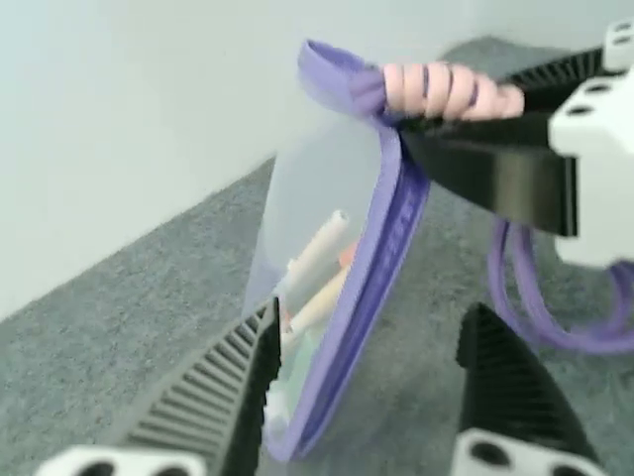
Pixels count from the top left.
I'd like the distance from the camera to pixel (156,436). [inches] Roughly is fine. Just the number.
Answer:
3
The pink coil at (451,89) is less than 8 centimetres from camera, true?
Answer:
No
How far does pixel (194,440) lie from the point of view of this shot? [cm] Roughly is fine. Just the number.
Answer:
8
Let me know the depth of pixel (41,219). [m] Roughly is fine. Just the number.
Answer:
0.44
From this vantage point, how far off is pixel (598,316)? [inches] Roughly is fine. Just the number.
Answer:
12
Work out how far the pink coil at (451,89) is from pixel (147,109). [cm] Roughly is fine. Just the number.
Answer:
39
